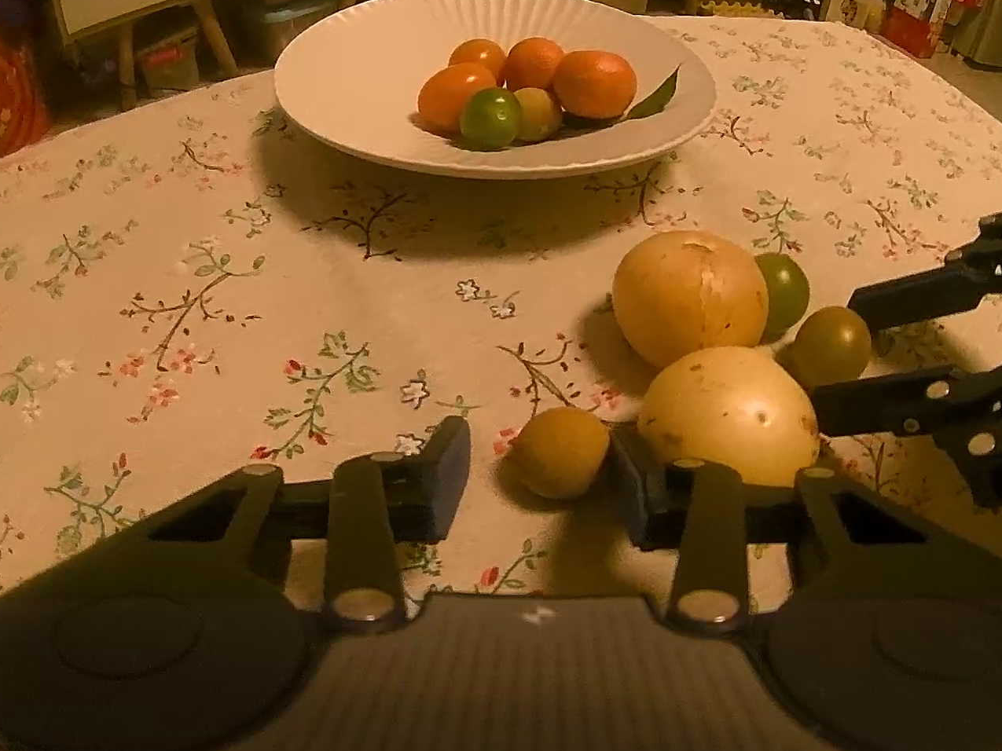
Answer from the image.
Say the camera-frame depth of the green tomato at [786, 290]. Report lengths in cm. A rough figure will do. Depth: 20 cm.
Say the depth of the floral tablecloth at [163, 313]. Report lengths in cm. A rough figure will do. Depth: 18 cm.
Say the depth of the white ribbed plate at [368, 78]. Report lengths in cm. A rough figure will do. Depth: 28 cm.
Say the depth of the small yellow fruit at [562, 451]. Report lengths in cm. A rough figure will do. Depth: 14 cm.
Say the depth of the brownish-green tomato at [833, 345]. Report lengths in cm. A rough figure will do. Depth: 18 cm.
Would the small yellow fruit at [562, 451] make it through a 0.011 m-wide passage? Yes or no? no
